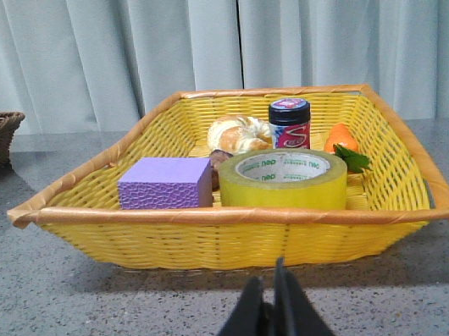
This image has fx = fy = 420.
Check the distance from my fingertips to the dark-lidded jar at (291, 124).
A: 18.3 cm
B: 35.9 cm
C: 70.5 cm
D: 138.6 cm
B
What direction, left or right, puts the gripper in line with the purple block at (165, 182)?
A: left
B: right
A
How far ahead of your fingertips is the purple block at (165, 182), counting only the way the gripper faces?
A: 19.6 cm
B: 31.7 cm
A
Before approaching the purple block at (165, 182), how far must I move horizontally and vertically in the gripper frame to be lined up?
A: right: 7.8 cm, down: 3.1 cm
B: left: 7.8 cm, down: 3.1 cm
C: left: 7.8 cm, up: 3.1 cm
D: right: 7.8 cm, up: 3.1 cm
B
